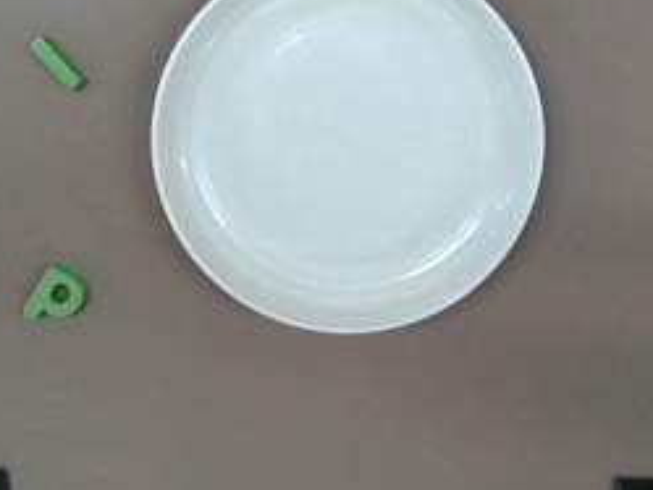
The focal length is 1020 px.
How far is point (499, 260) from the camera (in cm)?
52.3
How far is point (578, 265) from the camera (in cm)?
54.8
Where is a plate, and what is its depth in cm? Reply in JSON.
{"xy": [347, 111], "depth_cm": 53.2}
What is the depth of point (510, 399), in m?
0.56
